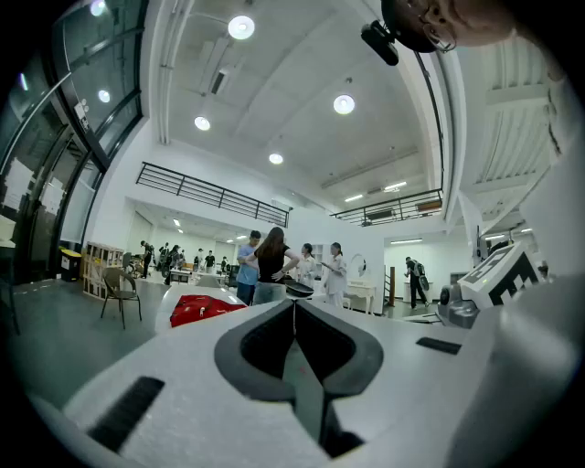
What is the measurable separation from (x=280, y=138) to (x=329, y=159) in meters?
2.276

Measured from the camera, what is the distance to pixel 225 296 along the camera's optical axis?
3.989 feet

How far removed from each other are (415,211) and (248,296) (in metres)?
5.578

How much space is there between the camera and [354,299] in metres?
3.075

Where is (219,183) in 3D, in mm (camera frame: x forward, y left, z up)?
(4630, 2730, 1889)

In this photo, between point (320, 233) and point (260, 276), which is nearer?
point (260, 276)

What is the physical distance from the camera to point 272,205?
6.129 metres

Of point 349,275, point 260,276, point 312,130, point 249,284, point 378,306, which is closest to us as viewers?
point 260,276

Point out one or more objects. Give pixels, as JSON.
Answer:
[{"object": "ceiling", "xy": [302, 54]}]

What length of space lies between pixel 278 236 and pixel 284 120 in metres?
4.599

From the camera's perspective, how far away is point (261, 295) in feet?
4.476

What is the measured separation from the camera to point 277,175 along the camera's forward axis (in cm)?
613.8

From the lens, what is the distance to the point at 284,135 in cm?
455.0

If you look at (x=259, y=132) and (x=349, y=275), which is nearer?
(x=349, y=275)

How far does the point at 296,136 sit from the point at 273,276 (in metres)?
5.198

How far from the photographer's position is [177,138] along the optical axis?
3583mm

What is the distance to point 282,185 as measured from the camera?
6303 mm

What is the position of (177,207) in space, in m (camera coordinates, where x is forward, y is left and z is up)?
(3.584, 3.645, 0.818)
